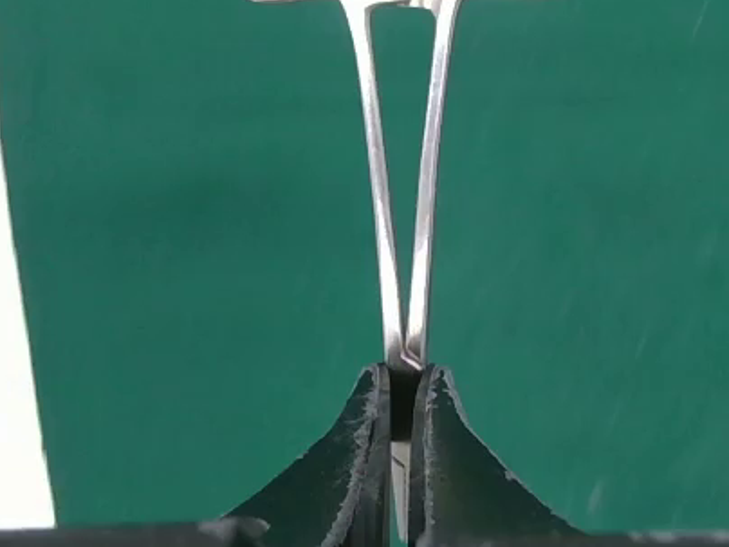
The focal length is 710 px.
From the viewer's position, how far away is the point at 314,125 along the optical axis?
0.274 meters

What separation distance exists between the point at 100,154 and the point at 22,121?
0.031 m

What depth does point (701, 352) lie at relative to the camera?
279mm

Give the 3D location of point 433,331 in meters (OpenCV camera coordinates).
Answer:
(0.029, 0.023, 0.286)

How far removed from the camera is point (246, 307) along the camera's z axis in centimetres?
29.0

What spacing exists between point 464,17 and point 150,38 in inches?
4.65

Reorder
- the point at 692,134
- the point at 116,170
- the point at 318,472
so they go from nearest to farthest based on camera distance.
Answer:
the point at 318,472, the point at 692,134, the point at 116,170

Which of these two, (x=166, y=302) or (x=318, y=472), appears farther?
(x=166, y=302)

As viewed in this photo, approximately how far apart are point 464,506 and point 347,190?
0.209 meters

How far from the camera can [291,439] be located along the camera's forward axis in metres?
0.299

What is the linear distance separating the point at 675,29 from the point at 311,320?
0.600 ft

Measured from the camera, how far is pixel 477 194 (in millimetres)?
274

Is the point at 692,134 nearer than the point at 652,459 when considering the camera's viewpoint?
Yes

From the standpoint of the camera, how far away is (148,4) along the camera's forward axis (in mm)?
270

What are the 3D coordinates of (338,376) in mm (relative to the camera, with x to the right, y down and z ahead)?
(-10, 42, 292)

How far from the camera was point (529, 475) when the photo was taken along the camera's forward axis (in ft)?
0.967

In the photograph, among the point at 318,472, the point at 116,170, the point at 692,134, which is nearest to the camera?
the point at 318,472

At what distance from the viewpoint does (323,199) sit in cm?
27.9

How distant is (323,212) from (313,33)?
6.8cm

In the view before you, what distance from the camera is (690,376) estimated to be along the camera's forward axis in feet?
0.923

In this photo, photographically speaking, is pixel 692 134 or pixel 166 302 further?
pixel 166 302

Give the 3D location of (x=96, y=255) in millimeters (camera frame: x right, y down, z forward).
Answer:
(-104, -7, 290)

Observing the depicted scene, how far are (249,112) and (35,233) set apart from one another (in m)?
0.097
